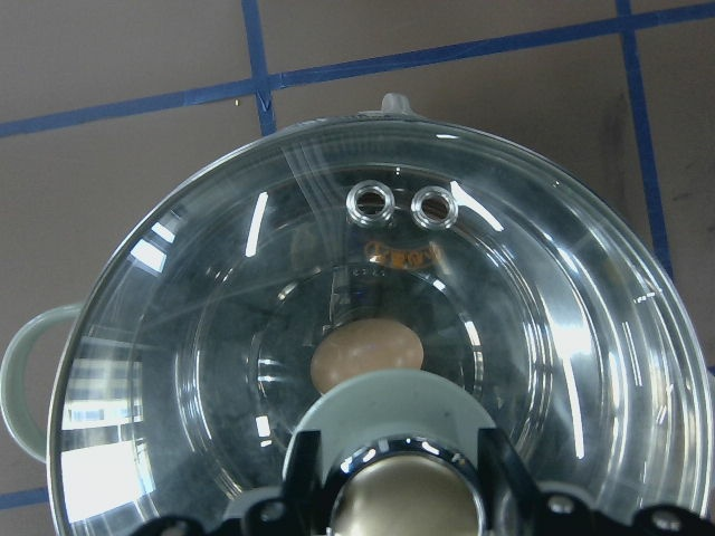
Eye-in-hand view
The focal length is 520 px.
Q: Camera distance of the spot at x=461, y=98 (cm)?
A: 33.3 cm
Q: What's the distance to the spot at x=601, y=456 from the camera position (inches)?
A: 8.8 in
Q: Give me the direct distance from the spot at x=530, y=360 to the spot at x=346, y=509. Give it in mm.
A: 161 mm
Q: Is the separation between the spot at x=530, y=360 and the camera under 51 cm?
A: yes
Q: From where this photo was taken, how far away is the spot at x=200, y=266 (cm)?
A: 22.4 cm
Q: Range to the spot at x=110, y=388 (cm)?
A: 20.2 cm
